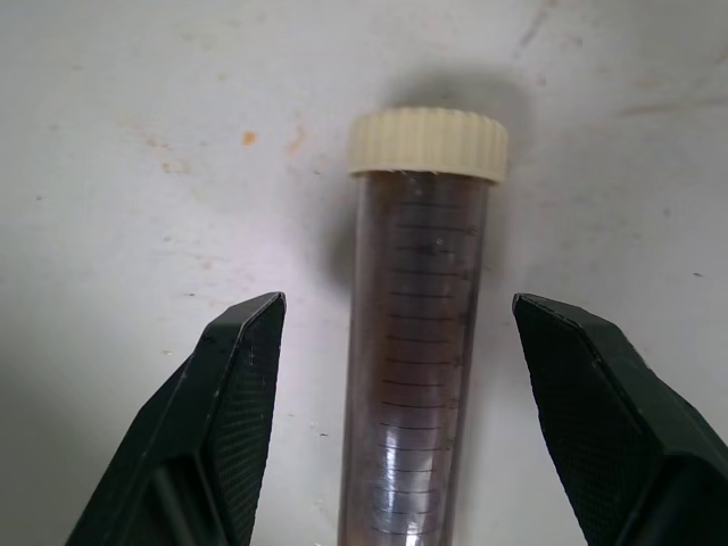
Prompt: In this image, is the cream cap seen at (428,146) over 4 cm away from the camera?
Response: yes

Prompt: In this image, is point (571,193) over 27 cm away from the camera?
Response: no

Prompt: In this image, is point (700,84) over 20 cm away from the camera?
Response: no

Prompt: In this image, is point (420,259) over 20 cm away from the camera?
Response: no

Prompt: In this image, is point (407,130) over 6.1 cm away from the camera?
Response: yes

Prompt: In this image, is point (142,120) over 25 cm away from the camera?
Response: no

